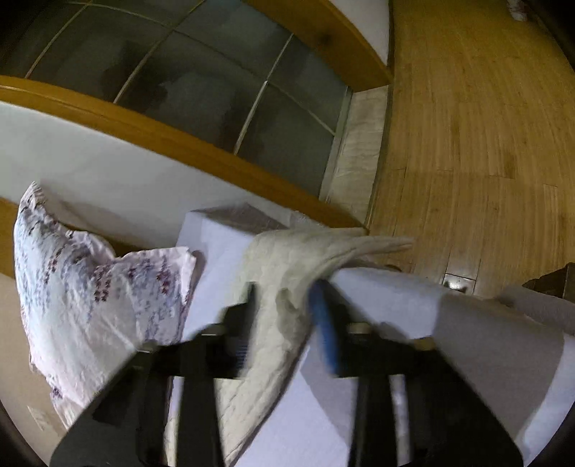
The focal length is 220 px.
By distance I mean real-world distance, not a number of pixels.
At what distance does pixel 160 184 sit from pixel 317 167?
610 mm

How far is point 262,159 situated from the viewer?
664mm

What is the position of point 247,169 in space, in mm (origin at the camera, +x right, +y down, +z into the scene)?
(-81, -137, 446)

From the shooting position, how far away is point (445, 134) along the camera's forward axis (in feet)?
1.97

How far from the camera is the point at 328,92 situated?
82.1 centimetres

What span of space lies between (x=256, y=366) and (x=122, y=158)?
393 mm

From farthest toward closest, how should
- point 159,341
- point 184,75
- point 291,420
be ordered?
point 184,75 > point 159,341 > point 291,420

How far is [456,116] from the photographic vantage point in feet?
1.85

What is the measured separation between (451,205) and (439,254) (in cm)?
16.5

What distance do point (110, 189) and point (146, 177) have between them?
7.4 centimetres

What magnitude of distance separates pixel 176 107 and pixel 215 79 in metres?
0.16

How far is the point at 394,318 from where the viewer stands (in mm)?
93

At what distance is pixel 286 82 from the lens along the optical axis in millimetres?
676

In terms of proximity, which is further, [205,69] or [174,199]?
[205,69]

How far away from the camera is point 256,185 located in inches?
18.32

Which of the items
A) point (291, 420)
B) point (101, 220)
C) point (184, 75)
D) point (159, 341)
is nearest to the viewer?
point (291, 420)

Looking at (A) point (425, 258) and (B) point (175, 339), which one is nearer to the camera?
(B) point (175, 339)

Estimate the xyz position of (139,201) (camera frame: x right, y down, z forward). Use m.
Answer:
(-0.265, -0.060, 0.336)

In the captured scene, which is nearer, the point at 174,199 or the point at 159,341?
the point at 159,341

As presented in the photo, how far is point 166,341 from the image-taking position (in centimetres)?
25.2

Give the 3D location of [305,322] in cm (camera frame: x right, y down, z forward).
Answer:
(1.2, 5.2, 12.3)

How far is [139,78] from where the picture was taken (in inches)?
14.88

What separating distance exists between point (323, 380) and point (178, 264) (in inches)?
8.85
